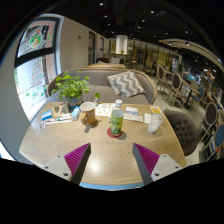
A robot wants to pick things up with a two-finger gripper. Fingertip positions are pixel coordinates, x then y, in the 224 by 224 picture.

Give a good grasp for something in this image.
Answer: [[111, 105], [124, 109]]

